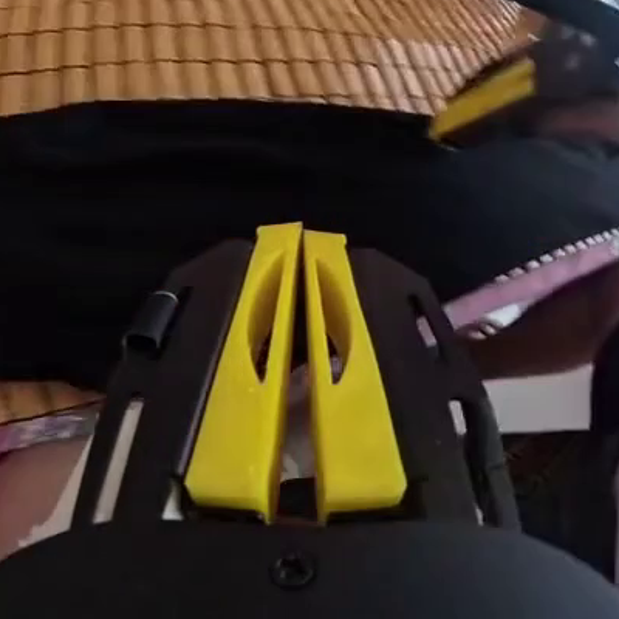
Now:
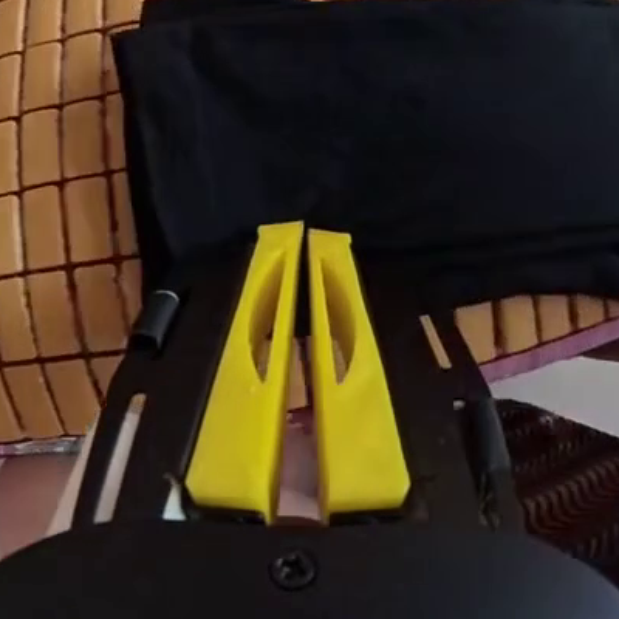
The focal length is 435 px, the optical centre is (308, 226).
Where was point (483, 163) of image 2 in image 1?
[379, 194]
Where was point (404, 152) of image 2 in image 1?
[330, 187]
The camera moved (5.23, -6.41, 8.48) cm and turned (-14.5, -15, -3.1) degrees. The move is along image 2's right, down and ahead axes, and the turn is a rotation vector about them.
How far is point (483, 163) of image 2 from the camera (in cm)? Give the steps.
Match in image 1: (379, 194)
Lens distortion: too large to triangulate
Depth ≈ 18.7 cm
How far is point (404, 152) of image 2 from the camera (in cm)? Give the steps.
Match in image 1: (330, 187)
Lens distortion: small
Corrected for the turn = (330, 187) rotated by (14.5, 15, 3.1) degrees = (460, 70)
Disparity in y = 70 − 152 = -82 px
Pixels from centre = 70 − 226 = -156 px
Depth = (focal length × move down − pixels from centre × move ahead) ÷ disparity = (435 × (-6.41) − (-156) × 8.48) ÷ (-82) = (-2788.35 − (-1322.88)) ÷ (-82) = -1465.47 ÷ (-82) = 17.9 cm
